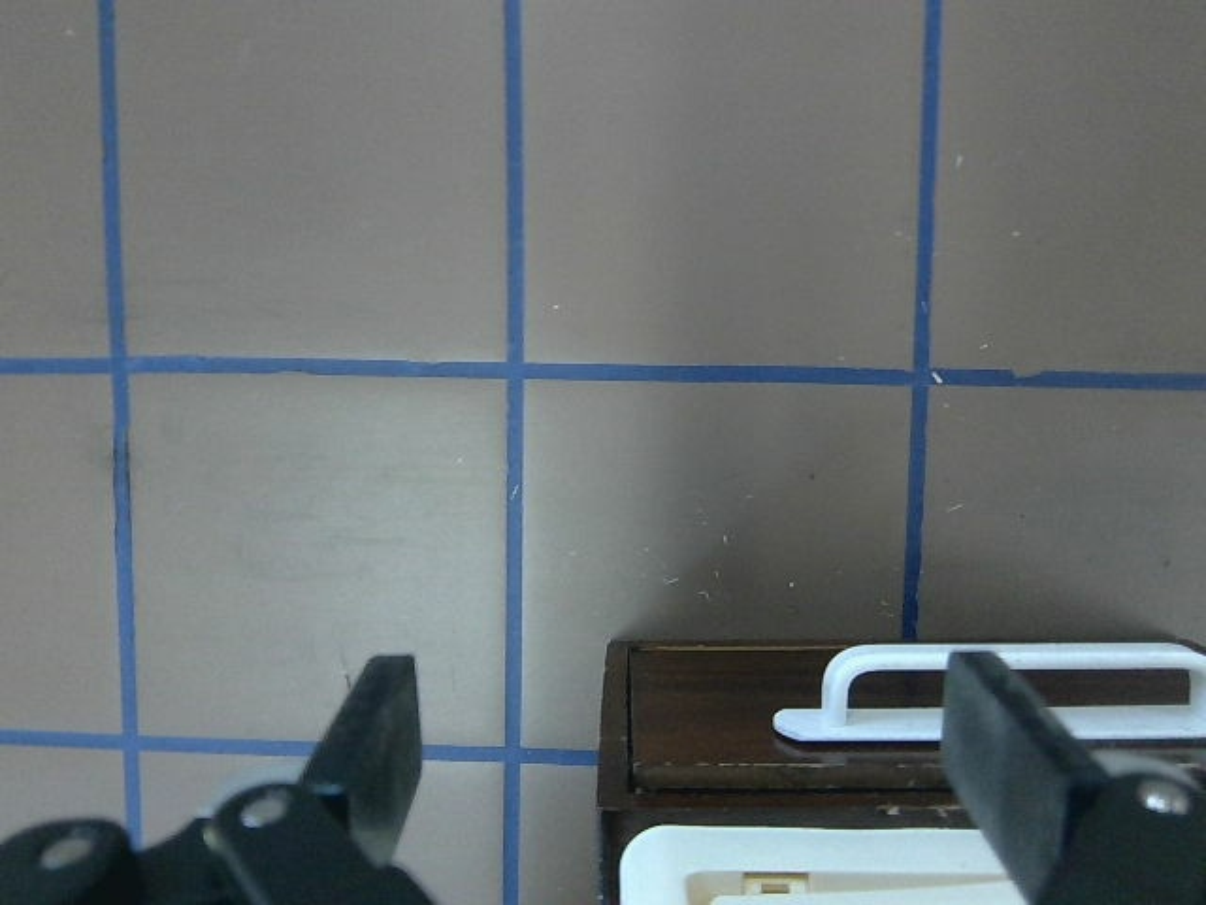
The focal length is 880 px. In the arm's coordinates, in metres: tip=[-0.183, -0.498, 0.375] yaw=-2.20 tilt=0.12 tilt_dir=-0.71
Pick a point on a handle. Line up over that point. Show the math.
Handle: pixel (1150, 721)
Going straight down, the gripper lands at: (645, 463)
Offset right in the picture ≈ 0.215 m
Offset up in the picture ≈ -0.100 m
Picture right, in the arm's axes = (cos(yaw), sin(yaw)) = (cos(-2.20), sin(-2.20)) = (-0.589, -0.808)
Picture up, in the arm's axes = (-sin(yaw), cos(yaw)) = (0.808, -0.589)
Move = offset right × picture right + offset up × picture up = 0.215 × (-0.589, -0.808) + (-0.100) × (0.808, -0.589) = (-0.207, -0.115) m
Target = tip + move = (-0.183, -0.498) + (-0.207, -0.115) = (-0.390, -0.613) m
Length of the move = √((-0.207)² + (-0.115)²) = 0.237 m
Lined up already (within 0.02 m)? 0.237 ≥ 0.02, so no
